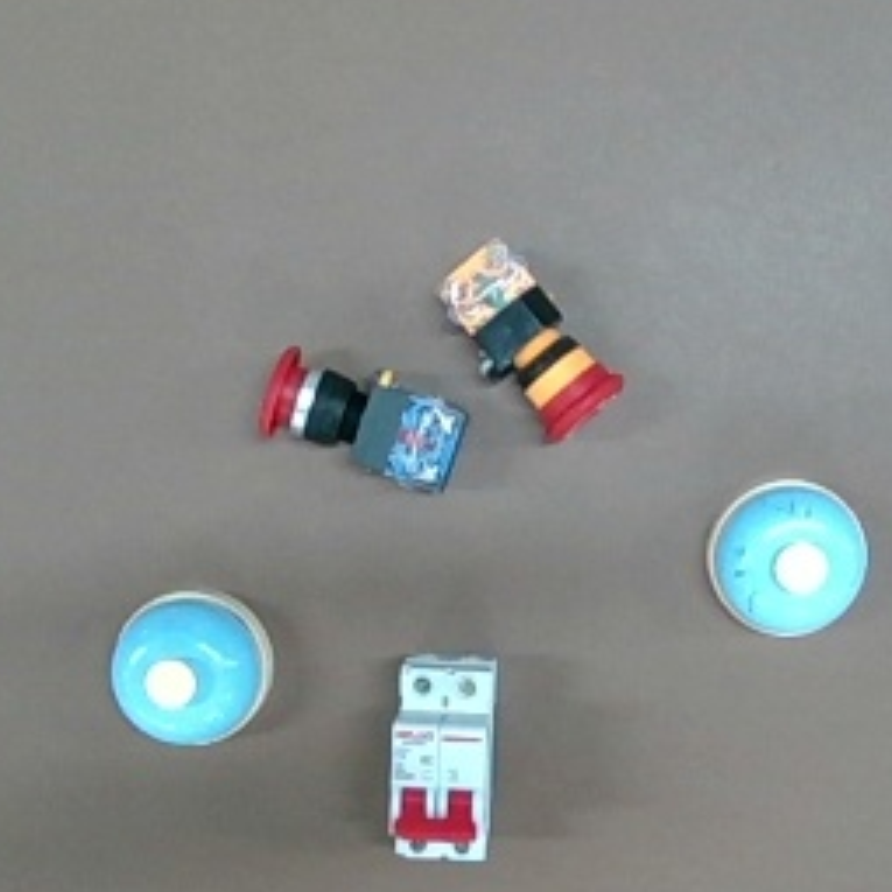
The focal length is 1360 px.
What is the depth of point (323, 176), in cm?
54.1
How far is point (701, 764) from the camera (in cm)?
57.3
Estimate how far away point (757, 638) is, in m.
0.566
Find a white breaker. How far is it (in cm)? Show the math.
Position in the image: (446, 694)
Edges: (392, 755), (489, 759)
Span in pixels = sqrt((489 - 392)**2 + (759 - 755)**2) = 97 px
True span ~ 3.7 cm
Depth = focal length * true span / span in pixels = 1360 * 3.7 / 97 = 51.9 cm
